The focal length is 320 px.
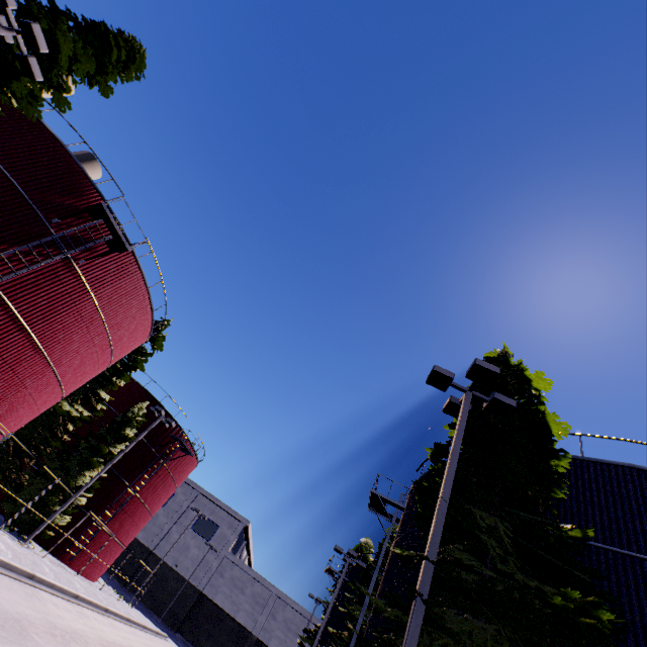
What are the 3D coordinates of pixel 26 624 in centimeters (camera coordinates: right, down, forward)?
(-885, 897, 965)

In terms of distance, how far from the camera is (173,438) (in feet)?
103

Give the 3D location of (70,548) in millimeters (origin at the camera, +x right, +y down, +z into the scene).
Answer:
(-19375, 17209, 24750)

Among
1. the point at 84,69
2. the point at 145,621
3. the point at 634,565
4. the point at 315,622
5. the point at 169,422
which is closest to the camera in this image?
the point at 634,565

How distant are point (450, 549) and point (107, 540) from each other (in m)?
31.4

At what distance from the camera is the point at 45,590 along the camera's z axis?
47.2 ft

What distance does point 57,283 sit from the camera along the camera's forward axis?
51.0ft

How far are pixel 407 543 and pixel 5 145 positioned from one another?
25.2 metres

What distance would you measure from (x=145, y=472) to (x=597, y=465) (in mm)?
32658

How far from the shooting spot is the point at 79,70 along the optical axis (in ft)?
46.6

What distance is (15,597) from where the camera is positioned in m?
10.9

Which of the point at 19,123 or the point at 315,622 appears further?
the point at 315,622

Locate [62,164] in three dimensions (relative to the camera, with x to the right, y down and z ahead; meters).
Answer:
(-12.81, -7.80, 15.85)

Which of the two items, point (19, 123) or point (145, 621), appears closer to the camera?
point (19, 123)

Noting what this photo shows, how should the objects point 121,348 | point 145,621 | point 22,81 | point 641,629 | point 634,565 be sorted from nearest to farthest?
point 641,629, point 634,565, point 22,81, point 121,348, point 145,621

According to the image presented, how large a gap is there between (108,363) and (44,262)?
878 cm

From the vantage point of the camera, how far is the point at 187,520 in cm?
5422

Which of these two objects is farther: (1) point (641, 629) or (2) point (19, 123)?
(2) point (19, 123)

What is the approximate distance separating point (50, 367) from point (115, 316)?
156 inches

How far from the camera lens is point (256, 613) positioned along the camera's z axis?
4684cm

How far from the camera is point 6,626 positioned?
852 cm

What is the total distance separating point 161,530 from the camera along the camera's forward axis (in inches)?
2076

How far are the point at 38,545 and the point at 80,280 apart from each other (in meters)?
21.0
